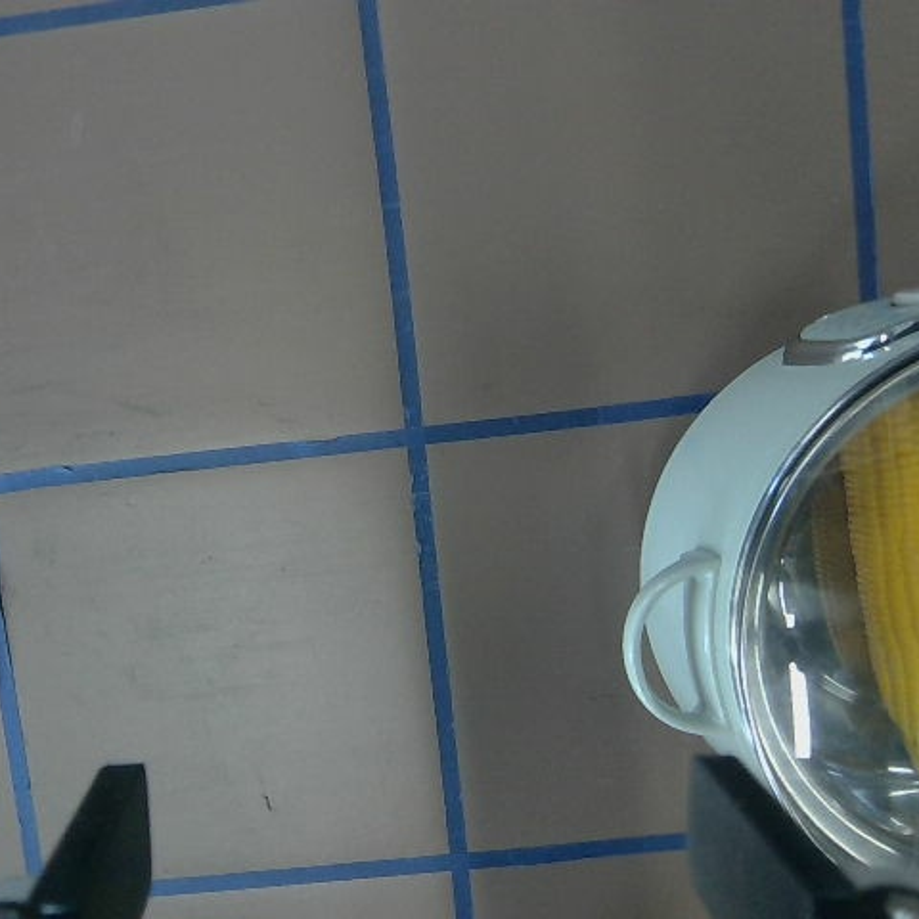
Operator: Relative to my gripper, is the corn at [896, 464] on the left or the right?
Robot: Right.
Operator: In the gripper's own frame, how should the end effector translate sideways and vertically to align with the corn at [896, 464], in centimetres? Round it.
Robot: Right 22 cm and up 3 cm.
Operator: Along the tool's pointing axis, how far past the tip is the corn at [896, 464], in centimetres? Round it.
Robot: About 21 cm.
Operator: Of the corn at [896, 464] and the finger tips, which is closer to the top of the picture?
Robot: The corn at [896, 464].
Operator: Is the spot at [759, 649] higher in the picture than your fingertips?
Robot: Yes.
